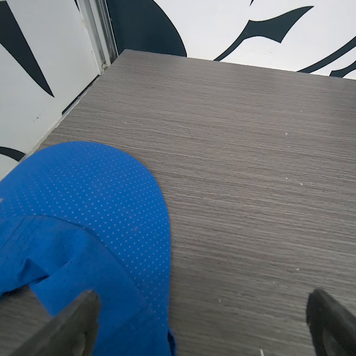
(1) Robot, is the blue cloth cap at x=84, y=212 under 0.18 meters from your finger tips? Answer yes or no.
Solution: Yes.
